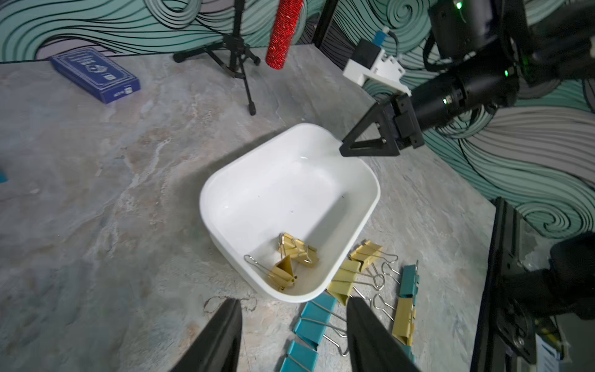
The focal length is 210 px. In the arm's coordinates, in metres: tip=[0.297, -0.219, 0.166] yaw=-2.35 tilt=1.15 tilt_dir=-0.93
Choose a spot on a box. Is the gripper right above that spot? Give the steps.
Box: at (83, 65)
Where the gripper would land: (245, 338)
Offset right in the picture ≈ -0.284 m
Offset up in the picture ≈ 0.307 m
Picture right, in the arm's axes = (cos(yaw), sin(yaw)) = (cos(-2.35), sin(-2.35)) = (-0.703, -0.711)
Picture up, in the arm's axes = (-sin(yaw), cos(yaw)) = (0.711, -0.703)
Move = offset right × picture right + offset up × picture up = -0.284 × (-0.703, -0.711) + 0.307 × (0.711, -0.703) = (0.418, -0.014) m
Goal = tip + move = (0.297, -0.219) + (0.418, -0.014) = (0.715, -0.233) m
Distance to move = √(0.418² + (-0.014)²) = 0.418 m
Lined up (within 0.02 m)? 0.418 ≥ 0.02, so no
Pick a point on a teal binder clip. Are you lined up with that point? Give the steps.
Teal binder clip: at (300, 359)
Where the gripper would land: (245, 338)
Offset right in the picture ≈ 0.055 m
Offset up in the picture ≈ -0.017 m
Picture right, in the arm's axes = (cos(yaw), sin(yaw)) = (cos(-2.35), sin(-2.35)) = (-0.703, -0.711)
Picture up, in the arm's axes = (-sin(yaw), cos(yaw)) = (0.711, -0.703)
Move = offset right × picture right + offset up × picture up = 0.055 × (-0.703, -0.711) + (-0.017) × (0.711, -0.703) = (-0.051, -0.027) m
Goal = tip + move = (0.297, -0.219) + (-0.051, -0.027) = (0.246, -0.246) m
Distance to move = √((-0.051)² + (-0.027)²) = 0.058 m
Lined up (within 0.02 m)? 0.058 ≥ 0.02, so no
